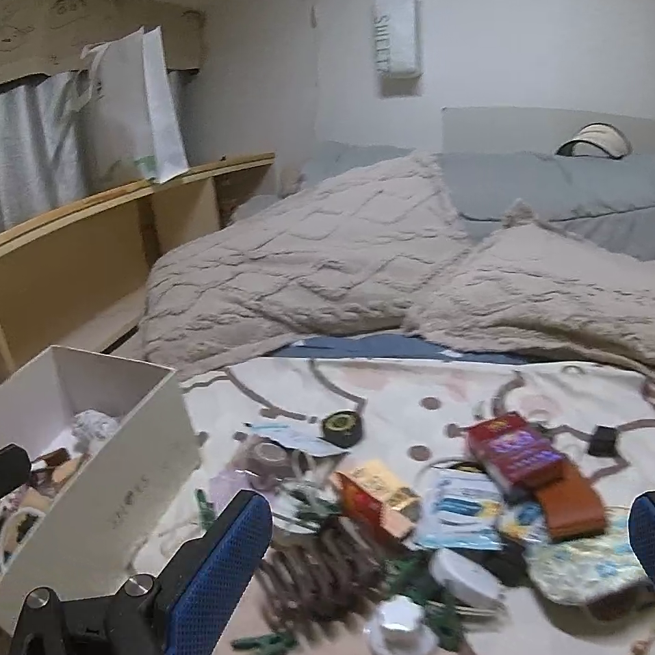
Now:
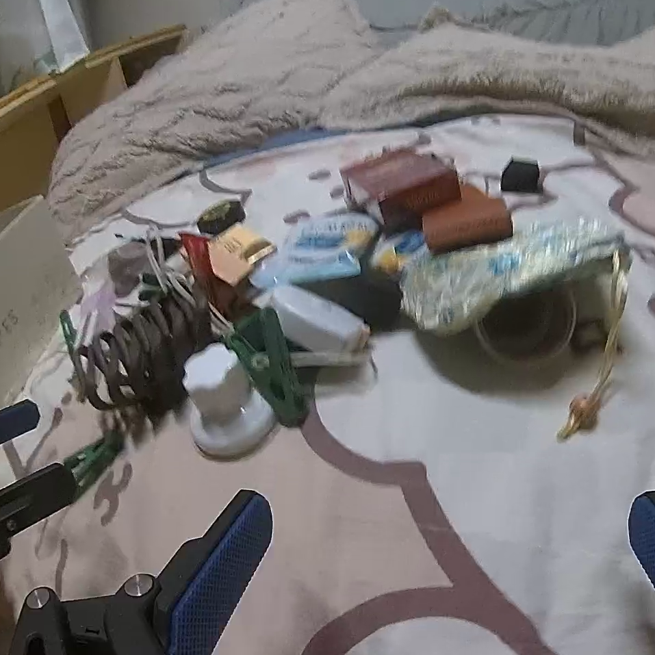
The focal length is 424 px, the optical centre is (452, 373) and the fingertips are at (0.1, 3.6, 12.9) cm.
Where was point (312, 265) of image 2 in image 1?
[459, 531]
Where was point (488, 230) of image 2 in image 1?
[590, 528]
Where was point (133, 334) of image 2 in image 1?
[314, 563]
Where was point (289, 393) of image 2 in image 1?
[454, 632]
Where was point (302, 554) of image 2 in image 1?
out of view
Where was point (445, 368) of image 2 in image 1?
[555, 618]
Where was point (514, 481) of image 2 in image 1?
out of view
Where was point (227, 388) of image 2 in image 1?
[415, 629]
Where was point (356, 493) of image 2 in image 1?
out of view
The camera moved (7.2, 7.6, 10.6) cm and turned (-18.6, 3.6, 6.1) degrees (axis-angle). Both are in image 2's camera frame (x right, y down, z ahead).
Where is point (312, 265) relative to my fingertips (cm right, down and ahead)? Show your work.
In image 1: (459, 531)
Lens distortion: too large to triangulate
Depth by eye ≈ 21.8 cm
Right of the camera ≈ -7.7 cm
Down from the camera ≈ -5.9 cm
From the fingertips = (right, down, depth) - fingertips = (-7.7, -5.9, 21.8) - (0.1, 3.6, 12.9) = (-7.8, -9.5, 8.9) cm
Would closing now pinch that exact spot? no
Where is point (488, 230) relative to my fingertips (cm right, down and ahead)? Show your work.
In image 1: (590, 528)
Lens distortion: too large to triangulate
Depth by eye ≈ 20.2 cm
Right of the camera ≈ 1.8 cm
Down from the camera ≈ -7.1 cm
From the fingertips = (right, down, depth) - fingertips = (1.8, -7.1, 20.2) - (0.1, 3.6, 12.9) = (1.7, -10.7, 7.3) cm
Would closing now pinch that exact spot? no
